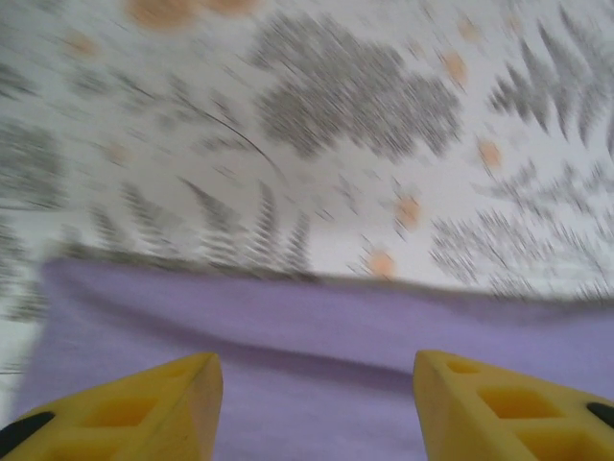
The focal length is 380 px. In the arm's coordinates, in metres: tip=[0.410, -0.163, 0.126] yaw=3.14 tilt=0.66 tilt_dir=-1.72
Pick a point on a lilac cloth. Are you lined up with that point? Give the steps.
Lilac cloth: at (318, 355)
Going straight down, the gripper lands at: (294, 335)
Gap right in the image ≈ 0.012 m
Gap up in the image ≈ -0.011 m
Image right, in the arm's axes = (cos(yaw), sin(yaw)) = (cos(3.14), sin(3.14)) = (-1.000, 0.002)
Image up, in the arm's axes = (-sin(yaw), cos(yaw)) = (-0.002, -1.000)
Move = gap right × image right + gap up × image up = 0.012 × (-1.000, 0.002) + (-0.011) × (-0.002, -1.000) = (-0.012, 0.011) m
New position = tip + move = (0.410, -0.163) + (-0.012, 0.011) = (0.398, -0.152) m
Distance to move = √((-0.012)² + 0.011²) = 0.016 m
Lined up (within 0.02 m)? 0.016 < 0.02, so yes
